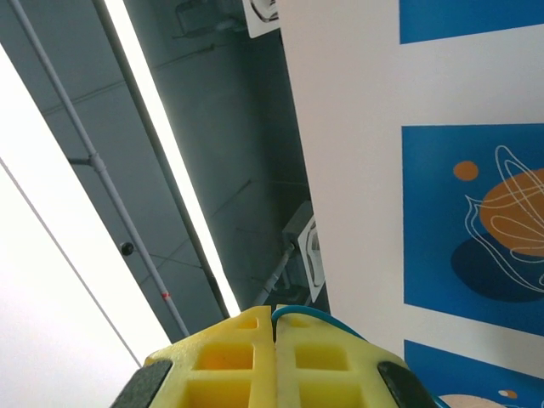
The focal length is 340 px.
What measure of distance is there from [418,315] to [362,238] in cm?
22.9

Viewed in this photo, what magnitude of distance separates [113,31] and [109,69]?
1.076m

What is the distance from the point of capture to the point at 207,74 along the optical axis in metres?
3.129

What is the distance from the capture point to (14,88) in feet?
3.786

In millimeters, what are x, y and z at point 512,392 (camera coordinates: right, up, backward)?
(531, -414, -728)

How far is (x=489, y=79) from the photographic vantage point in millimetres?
448

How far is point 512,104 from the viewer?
450 millimetres

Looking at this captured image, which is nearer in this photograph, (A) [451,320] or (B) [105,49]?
(A) [451,320]

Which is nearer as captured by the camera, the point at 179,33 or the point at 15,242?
the point at 15,242

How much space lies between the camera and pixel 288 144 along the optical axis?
367.9 cm

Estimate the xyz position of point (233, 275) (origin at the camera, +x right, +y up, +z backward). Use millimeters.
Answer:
(-406, -788, -3667)

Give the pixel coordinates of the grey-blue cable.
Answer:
(310,313)

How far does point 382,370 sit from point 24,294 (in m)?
1.546

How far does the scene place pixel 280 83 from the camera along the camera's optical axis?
3.416 meters

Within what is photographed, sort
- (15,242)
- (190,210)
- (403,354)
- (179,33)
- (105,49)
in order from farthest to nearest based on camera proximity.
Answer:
(179,33), (105,49), (190,210), (15,242), (403,354)

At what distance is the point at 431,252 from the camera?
64.0cm

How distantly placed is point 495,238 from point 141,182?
256.3 centimetres

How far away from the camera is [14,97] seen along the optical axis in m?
1.157
